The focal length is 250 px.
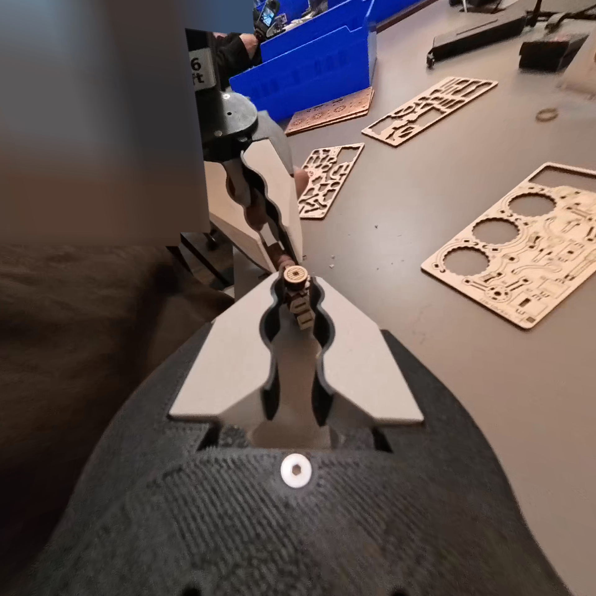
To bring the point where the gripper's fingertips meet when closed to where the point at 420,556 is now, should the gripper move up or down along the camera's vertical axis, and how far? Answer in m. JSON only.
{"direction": "down", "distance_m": 0.056}

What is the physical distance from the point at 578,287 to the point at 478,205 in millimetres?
112

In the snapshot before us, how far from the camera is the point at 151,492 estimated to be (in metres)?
0.05

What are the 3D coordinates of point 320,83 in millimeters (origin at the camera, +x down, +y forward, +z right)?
(-421, 491, 44)

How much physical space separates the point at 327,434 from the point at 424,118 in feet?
1.44

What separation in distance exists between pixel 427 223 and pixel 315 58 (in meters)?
0.42

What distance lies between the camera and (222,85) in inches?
32.29

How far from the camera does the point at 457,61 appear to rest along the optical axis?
16.89 inches

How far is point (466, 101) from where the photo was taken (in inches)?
13.65

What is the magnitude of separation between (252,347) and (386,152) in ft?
1.24

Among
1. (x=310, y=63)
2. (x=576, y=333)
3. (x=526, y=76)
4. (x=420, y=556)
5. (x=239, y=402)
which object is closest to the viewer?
(x=420, y=556)

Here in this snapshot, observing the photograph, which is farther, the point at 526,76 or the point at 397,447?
the point at 526,76

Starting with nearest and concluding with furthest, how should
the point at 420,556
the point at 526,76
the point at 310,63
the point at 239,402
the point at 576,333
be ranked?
the point at 420,556 → the point at 239,402 → the point at 576,333 → the point at 526,76 → the point at 310,63

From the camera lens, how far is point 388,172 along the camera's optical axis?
0.33 meters

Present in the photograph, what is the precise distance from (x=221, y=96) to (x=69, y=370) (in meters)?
0.22

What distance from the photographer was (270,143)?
184 mm

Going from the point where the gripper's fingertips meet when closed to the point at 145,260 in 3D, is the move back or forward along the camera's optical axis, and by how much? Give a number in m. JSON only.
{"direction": "forward", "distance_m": 0.093}

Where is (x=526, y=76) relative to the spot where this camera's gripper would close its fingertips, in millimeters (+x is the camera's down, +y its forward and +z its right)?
(-282, 182, 306)

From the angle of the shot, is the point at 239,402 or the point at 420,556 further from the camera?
the point at 239,402

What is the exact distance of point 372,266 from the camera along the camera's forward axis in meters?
0.25

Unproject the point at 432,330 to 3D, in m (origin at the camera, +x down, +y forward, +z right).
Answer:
(0.025, 0.197, 0.106)

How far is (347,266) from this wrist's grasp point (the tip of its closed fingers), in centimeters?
12.4

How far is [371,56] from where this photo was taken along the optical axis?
474mm

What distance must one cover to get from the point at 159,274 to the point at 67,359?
12.2cm

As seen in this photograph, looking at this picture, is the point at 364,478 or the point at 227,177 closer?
the point at 364,478

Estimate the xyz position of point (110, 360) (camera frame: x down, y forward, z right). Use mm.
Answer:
(44, 176, -132)

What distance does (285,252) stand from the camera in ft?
0.54
